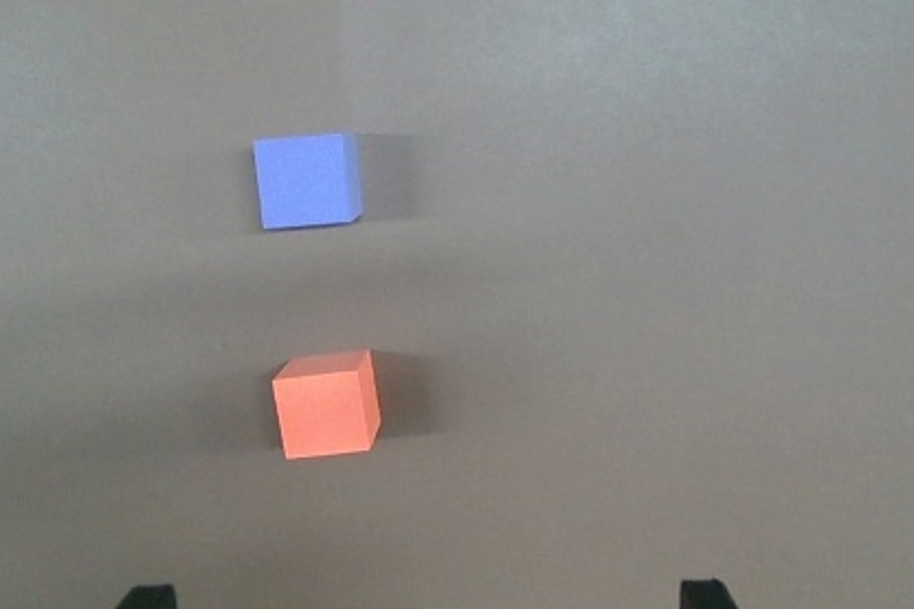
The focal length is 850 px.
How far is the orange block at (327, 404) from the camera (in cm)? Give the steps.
Actual size ≈ 7.0 cm
Endpoints: (278, 411), (376, 399)
Apparent size = √((376 − 278)² + (411 − 399)²) = 99 px
Distance from the camera = focal length × actual size / apparent size = 850 × 7.0 / 99 = 60.1 cm
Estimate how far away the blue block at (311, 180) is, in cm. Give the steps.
Actual size ≈ 6.8 cm
Endpoints: (259, 185), (359, 176)
Apparent size = √((359 − 259)² + (185 − 176)²) = 100 px
Distance from the camera = focal length × actual size / apparent size = 850 × 6.8 / 100 = 57.8 cm
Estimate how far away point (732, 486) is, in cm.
67.6
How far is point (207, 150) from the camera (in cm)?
63.1
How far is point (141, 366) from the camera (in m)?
0.664
